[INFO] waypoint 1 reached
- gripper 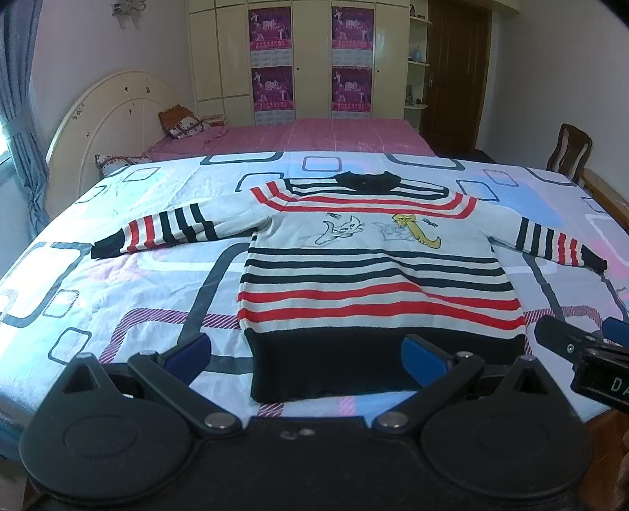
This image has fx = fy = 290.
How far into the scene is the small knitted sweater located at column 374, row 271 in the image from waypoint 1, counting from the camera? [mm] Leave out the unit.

413

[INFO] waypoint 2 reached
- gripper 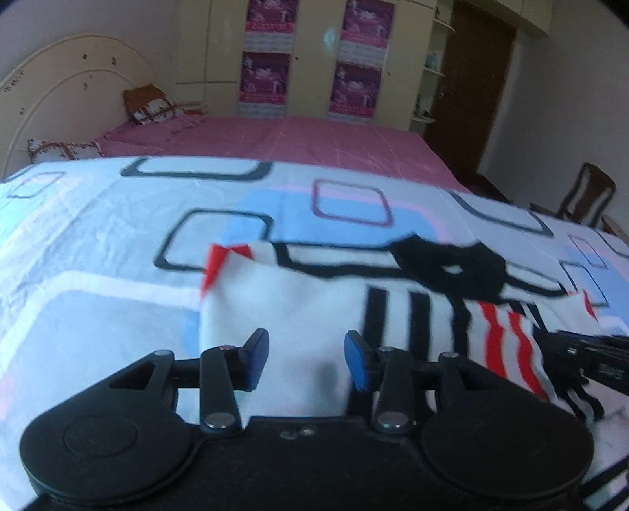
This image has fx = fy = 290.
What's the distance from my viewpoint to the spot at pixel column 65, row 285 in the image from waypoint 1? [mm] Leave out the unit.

395

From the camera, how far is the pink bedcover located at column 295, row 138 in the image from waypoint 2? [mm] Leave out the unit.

1302

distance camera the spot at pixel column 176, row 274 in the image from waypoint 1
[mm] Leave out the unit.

427

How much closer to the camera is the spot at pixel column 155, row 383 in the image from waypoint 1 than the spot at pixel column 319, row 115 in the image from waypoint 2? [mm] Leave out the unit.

2116

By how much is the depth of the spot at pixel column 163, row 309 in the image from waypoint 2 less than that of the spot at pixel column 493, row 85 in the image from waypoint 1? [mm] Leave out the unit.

2292

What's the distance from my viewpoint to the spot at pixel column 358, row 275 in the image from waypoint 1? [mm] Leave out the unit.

415

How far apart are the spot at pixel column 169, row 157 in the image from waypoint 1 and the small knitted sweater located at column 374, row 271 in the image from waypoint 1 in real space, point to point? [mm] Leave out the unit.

1611

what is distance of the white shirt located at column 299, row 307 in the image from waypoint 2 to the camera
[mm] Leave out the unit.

216

